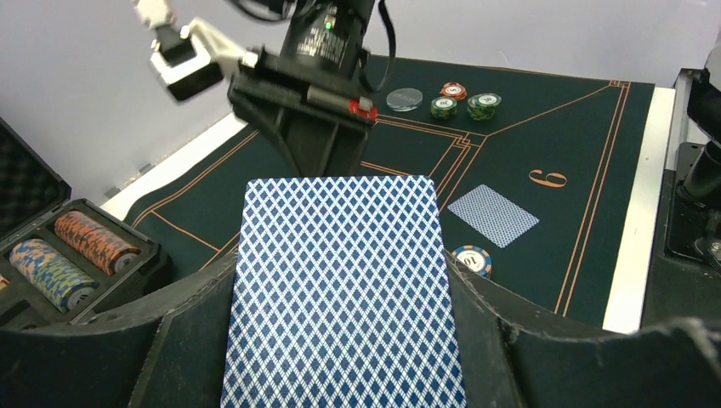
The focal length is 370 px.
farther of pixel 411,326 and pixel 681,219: pixel 681,219
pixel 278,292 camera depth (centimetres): 10.5
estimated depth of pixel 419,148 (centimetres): 55.1
